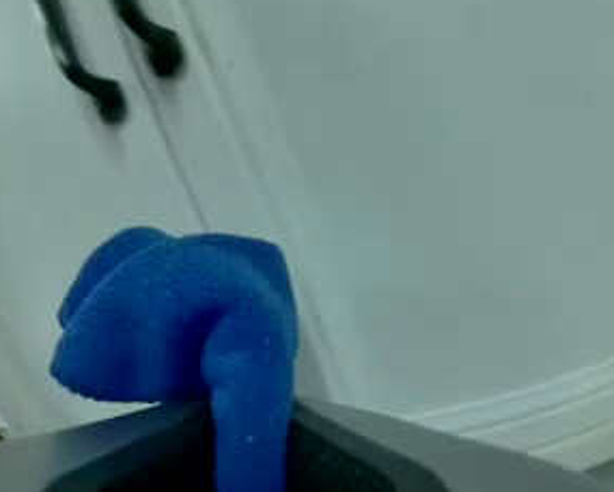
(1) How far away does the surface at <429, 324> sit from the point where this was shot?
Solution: 6.2 inches, roughly.
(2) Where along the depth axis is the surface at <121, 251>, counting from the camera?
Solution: That's 3.6 inches.
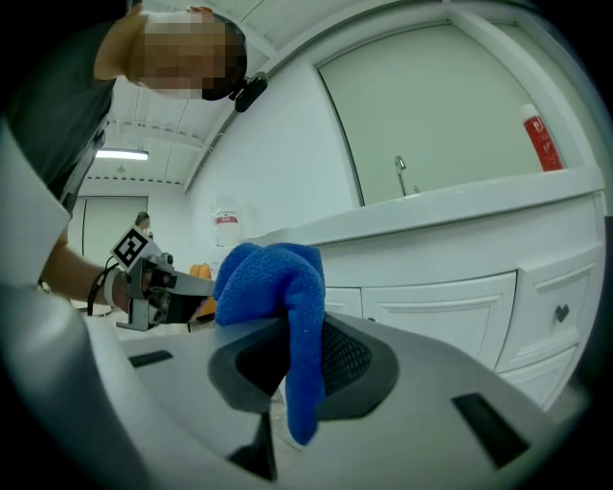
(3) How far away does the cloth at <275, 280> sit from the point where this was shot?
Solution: 3.2 inches, roughly.
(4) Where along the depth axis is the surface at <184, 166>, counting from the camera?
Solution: That's 97.9 inches.
